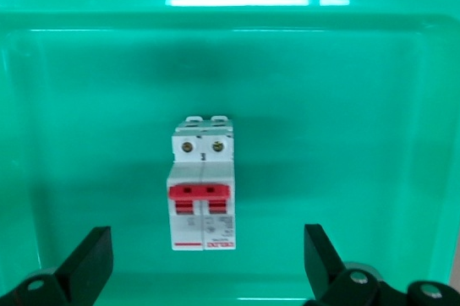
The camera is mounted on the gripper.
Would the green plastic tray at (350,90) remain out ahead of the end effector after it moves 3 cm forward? Yes
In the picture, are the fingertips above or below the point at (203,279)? Above
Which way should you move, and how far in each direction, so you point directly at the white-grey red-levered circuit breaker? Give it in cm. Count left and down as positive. +0.3, -2.3
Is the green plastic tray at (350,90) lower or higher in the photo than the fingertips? Higher
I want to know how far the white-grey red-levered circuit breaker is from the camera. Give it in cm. 17.4
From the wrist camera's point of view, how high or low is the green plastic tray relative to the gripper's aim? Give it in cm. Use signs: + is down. -6.7
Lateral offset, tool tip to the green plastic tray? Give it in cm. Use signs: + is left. -9.5
